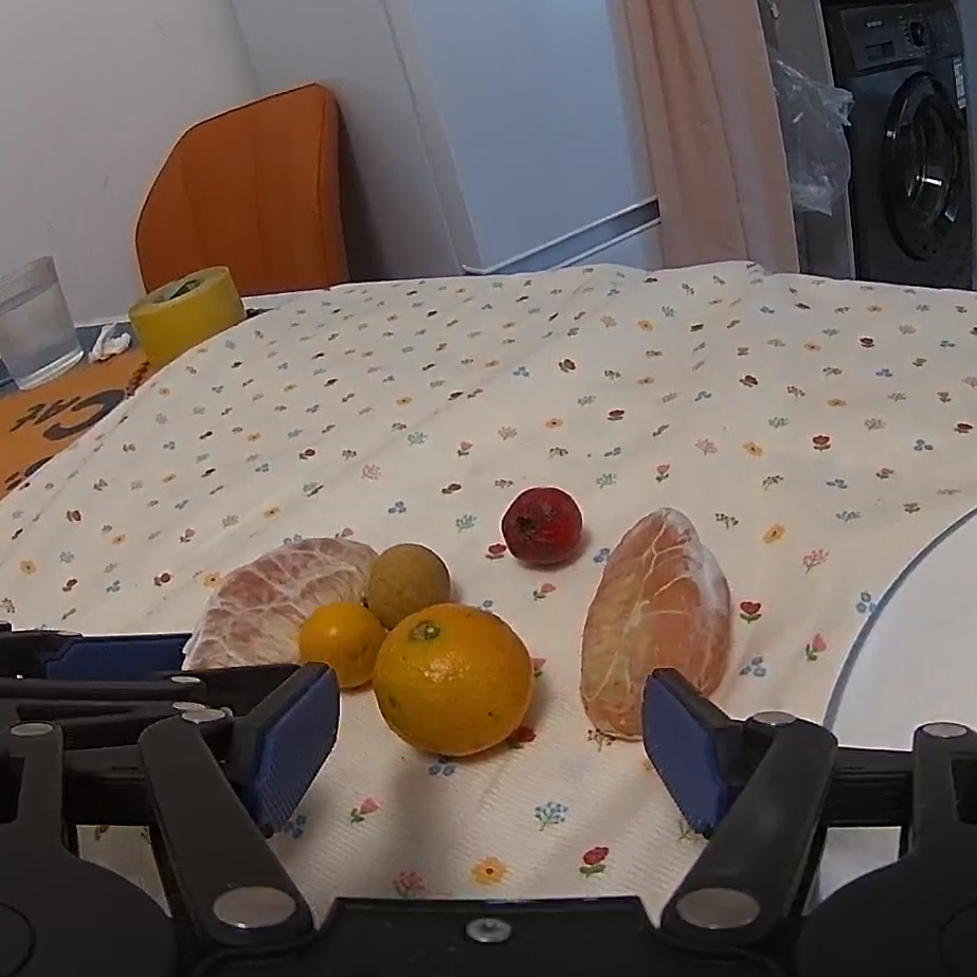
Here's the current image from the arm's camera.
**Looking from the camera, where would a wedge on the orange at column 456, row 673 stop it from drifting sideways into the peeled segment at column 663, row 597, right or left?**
right

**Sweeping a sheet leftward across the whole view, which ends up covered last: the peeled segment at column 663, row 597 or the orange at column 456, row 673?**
the orange

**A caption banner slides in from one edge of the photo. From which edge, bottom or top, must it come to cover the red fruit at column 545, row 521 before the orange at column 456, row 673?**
top

